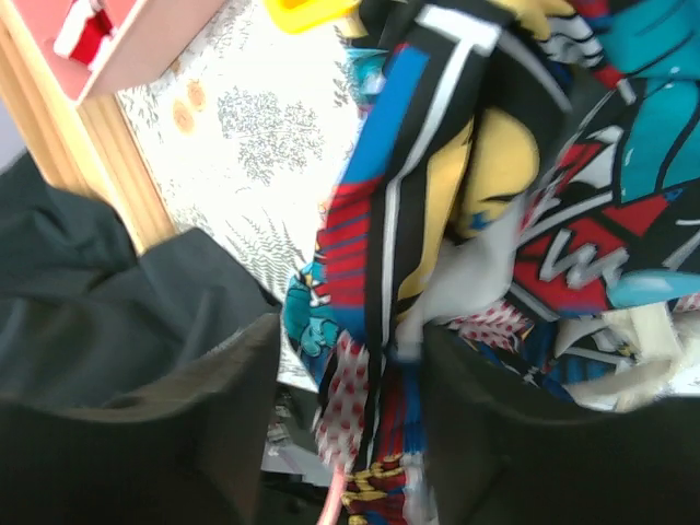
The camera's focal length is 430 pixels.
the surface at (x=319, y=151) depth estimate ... 34 cm
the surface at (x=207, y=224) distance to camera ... 50 cm
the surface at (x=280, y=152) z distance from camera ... 37 cm
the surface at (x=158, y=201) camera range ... 53 cm
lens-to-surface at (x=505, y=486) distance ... 6 cm
